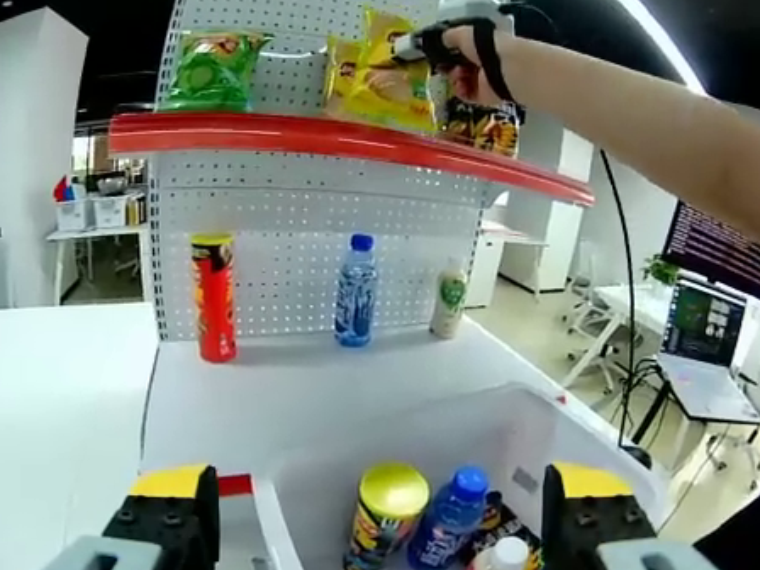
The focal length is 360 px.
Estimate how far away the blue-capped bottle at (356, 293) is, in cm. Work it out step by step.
Physical span ≈ 20.5 cm
Endpoints: (350, 345), (363, 235)
Span in pixels = √((363 − 350)² + (345 − 235)²) = 111 px
Depth = focal length × physical span / span in pixels = 360 × 20.5 / 111 = 66.5 cm
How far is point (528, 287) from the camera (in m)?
4.390
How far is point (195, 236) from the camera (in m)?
0.499
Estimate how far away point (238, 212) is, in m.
0.593
